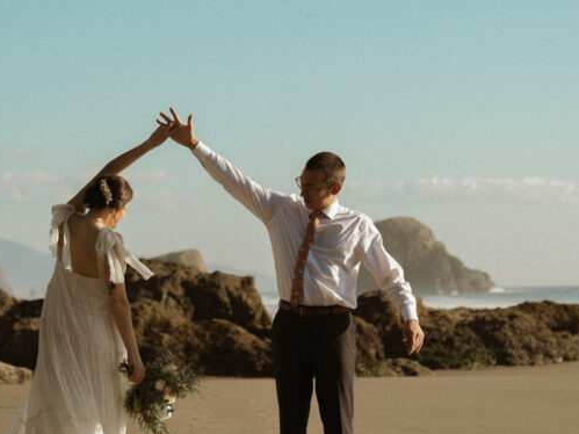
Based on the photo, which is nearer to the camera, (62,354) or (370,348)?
(62,354)

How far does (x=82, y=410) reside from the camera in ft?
20.5

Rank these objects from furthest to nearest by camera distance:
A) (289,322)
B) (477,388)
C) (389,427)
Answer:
1. (477,388)
2. (389,427)
3. (289,322)

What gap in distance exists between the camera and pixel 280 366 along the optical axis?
6138mm

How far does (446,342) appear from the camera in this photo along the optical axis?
19.4m

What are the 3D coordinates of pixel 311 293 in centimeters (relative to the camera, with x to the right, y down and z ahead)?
(11, 39, 594)

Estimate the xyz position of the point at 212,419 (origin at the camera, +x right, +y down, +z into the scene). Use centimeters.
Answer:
(-78, 204, 1162)

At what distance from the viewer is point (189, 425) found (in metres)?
11.1

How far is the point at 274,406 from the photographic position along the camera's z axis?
1280 centimetres

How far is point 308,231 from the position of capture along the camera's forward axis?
6.09 m

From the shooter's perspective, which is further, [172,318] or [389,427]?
[172,318]

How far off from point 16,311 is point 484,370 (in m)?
7.52

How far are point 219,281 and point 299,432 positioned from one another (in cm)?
1201

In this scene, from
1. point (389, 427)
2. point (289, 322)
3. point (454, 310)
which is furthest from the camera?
point (454, 310)

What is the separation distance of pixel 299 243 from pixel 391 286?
1.83ft

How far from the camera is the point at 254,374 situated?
1690 centimetres

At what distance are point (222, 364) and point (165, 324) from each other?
1.04 m

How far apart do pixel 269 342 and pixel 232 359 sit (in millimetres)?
774

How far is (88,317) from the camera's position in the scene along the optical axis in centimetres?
635

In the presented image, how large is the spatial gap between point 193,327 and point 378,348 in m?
2.92

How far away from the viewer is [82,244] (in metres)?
6.24

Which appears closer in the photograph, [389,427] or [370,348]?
[389,427]

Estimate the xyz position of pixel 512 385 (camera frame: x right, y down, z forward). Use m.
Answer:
(2.92, 2.22, 15.45)
